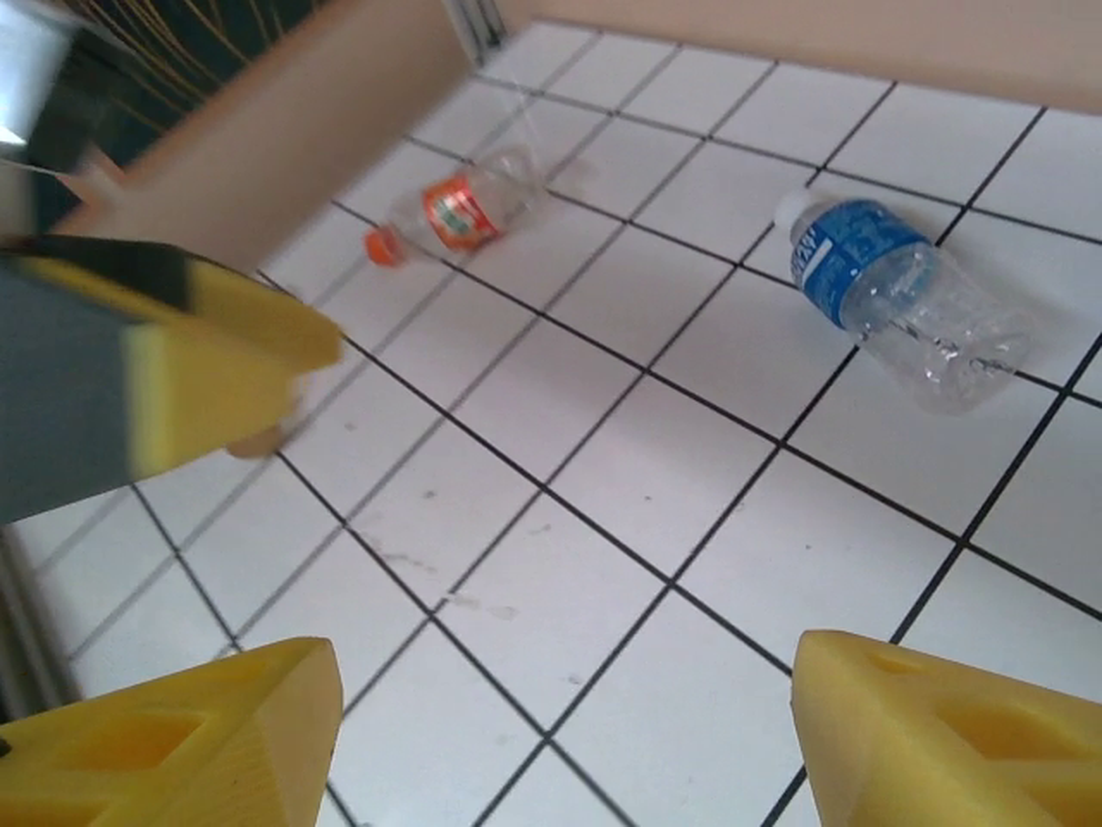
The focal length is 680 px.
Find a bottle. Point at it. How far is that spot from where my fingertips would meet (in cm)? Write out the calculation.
Where the fingertips would meet: pixel (565, 671), depth: about 9.3 cm
Bottle: pixel (866, 267), depth: about 35.1 cm
Ahead = object depth - fingertip depth = 35.1 - 9.3 = 25.8 cm
Right of the fingertips: about 16.2 cm
Down from the fingertips: about -11.4 cm
Straight-line distance = sqrt(ahead^2 + right^2 + down^2) = sqrt(25.8^2 + 16.2^2 + (-11.4)^2) = 32.5 cm
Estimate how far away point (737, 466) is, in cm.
38.2
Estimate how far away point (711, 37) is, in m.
0.589
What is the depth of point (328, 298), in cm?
59.0
